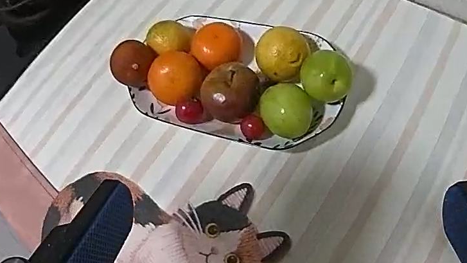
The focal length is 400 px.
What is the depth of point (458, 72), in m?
0.459
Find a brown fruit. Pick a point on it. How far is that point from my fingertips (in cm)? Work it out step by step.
Where the fingertips would meet: at (289, 182), depth ≈ 12.9 cm
Brown fruit: at (230, 92), depth ≈ 40.8 cm
Ahead = object depth − fingertip depth = 40.8 − 12.9 = 27.9 cm
Right of the fingertips ≈ -5.8 cm
Down from the fingertips ≈ -1.6 cm
Straight-line distance = √(ahead² + right² + down²) = √(27.9² + (-5.8)² + (-1.6)²) = 28.5 cm
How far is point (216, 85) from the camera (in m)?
0.413
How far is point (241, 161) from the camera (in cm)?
43.0
